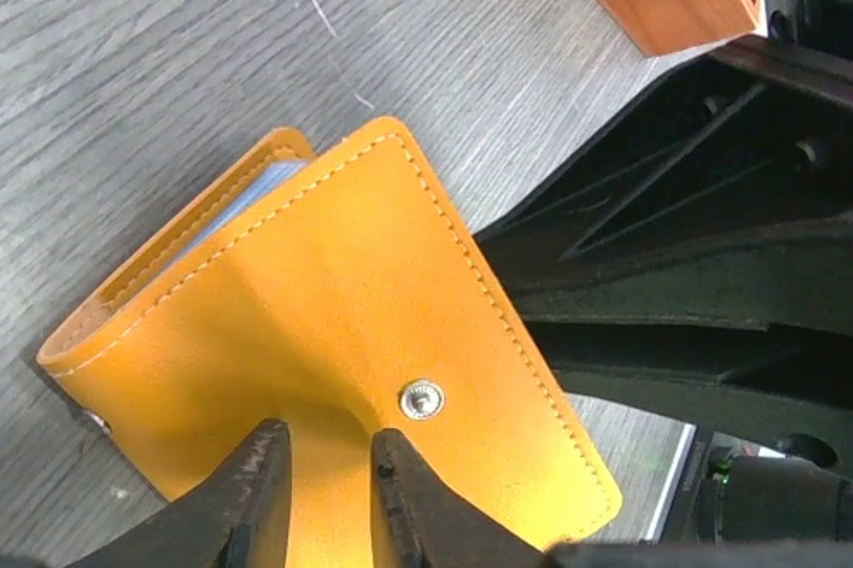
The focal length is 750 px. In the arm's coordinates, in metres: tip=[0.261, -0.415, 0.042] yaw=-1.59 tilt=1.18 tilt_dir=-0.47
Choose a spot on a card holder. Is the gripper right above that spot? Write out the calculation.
Card holder: pixel (308, 308)
Where the gripper would land: (324, 437)
Offset right in the image ≈ -0.012 m
Offset up in the image ≈ 0.024 m
Image right, in the arm's axes = (cos(yaw), sin(yaw)) = (cos(-1.59), sin(-1.59)) = (-0.019, -1.000)
Image up, in the arm's axes = (-sin(yaw), cos(yaw)) = (1.000, -0.019)
Move = offset right · image right + offset up · image up = -0.012 · (-0.019, -1.000) + 0.024 · (1.000, -0.019) = (0.024, 0.012) m
Target = tip + move = (0.261, -0.415) + (0.024, 0.012) = (0.285, -0.403) m
Distance to move = √(0.024² + 0.012²) = 0.027 m
Lined up (within 0.02 m)? 0.027 ≥ 0.02, so no
